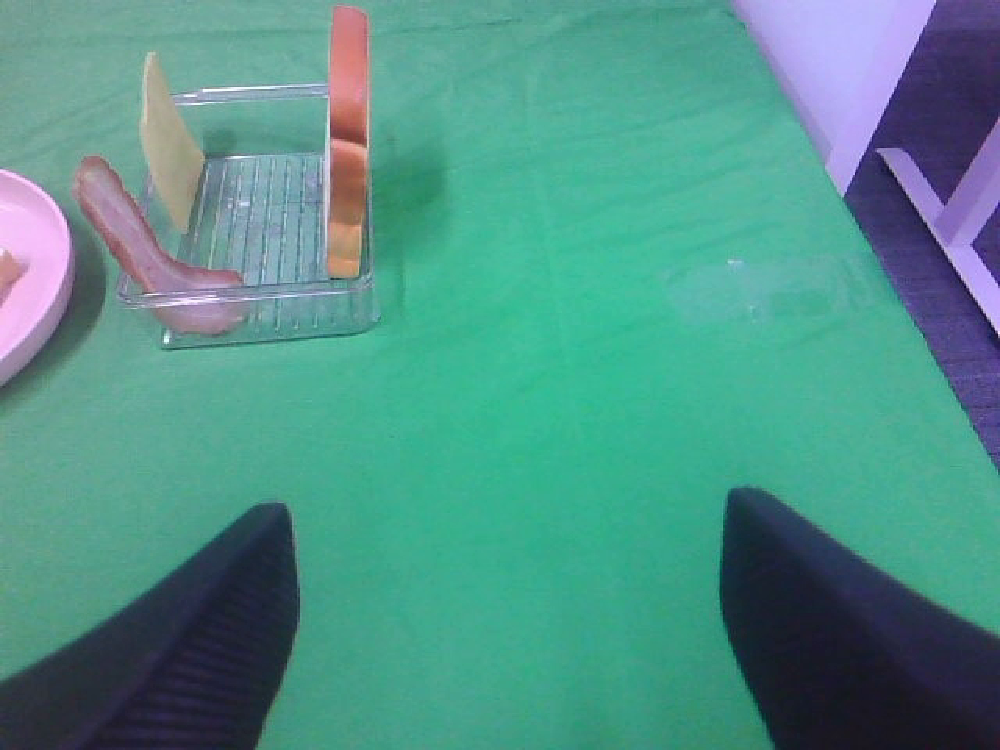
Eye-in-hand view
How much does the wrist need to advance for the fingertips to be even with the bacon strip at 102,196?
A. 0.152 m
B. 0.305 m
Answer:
B
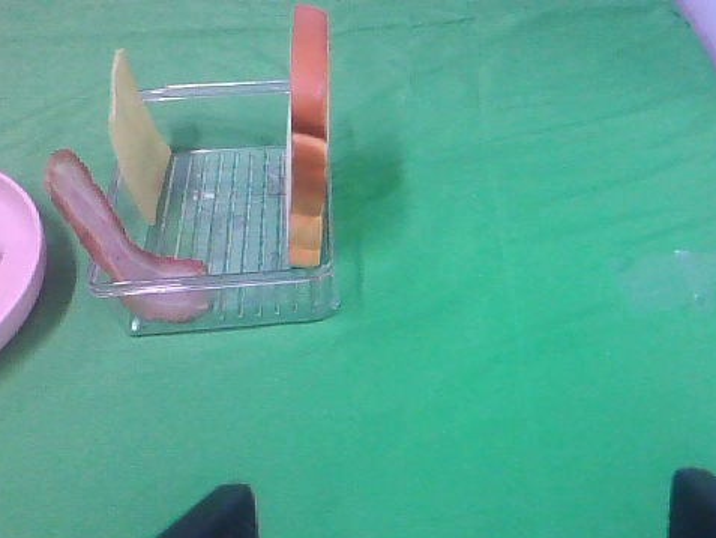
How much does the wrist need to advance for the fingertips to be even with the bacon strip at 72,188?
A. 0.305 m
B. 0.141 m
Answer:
A
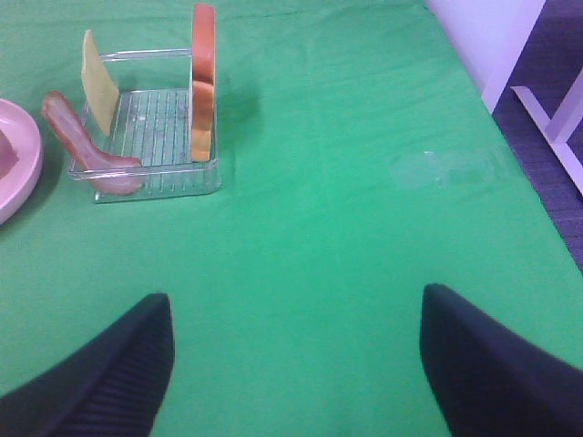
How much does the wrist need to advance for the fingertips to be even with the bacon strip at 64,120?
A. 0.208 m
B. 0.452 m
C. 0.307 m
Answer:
C
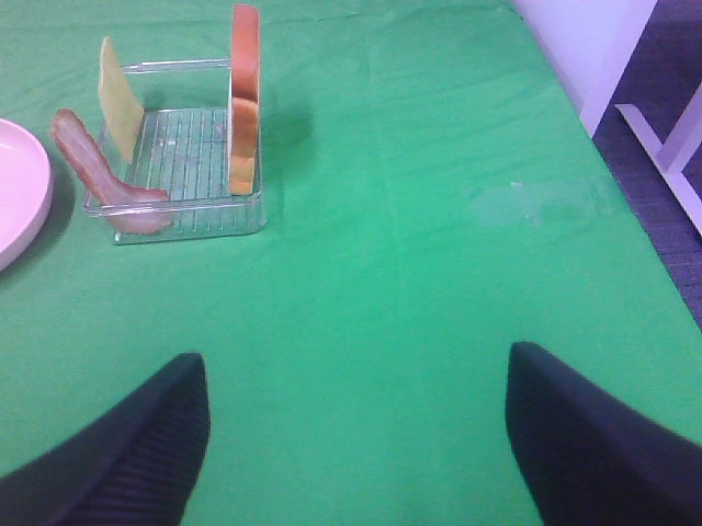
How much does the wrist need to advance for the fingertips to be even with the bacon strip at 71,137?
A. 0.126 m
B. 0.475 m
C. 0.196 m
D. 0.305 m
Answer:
D
